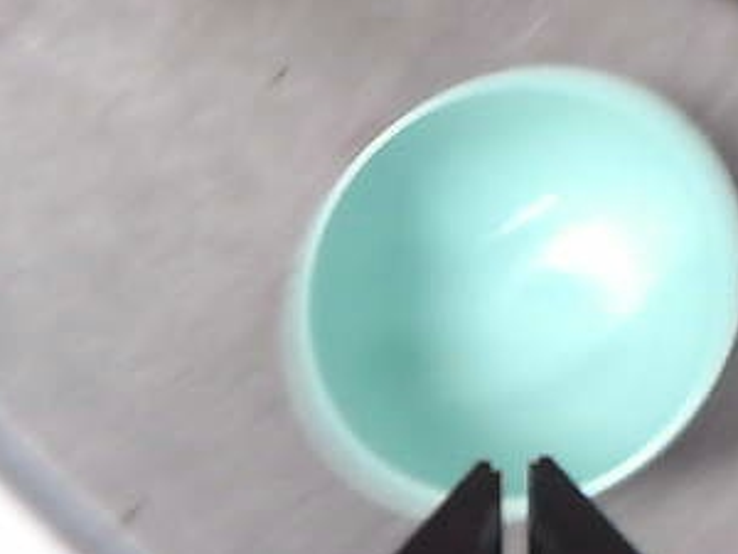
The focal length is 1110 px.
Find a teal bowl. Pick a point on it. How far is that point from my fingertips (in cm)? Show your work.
Where the fingertips would meet: at (517, 497), depth ≈ 12.3 cm
Teal bowl: at (520, 281), depth ≈ 34.6 cm
Ahead = object depth - fingertip depth = 34.6 - 12.3 = 22.3 cm
Right of the fingertips ≈ 0.3 cm
Down from the fingertips ≈ -1.4 cm
Total distance = √(ahead² + right² + down²) = √(22.3² + 0.3² + (-1.4)²) = 22.3 cm
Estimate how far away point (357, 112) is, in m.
0.39
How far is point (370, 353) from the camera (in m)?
0.32
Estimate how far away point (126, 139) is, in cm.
41.1
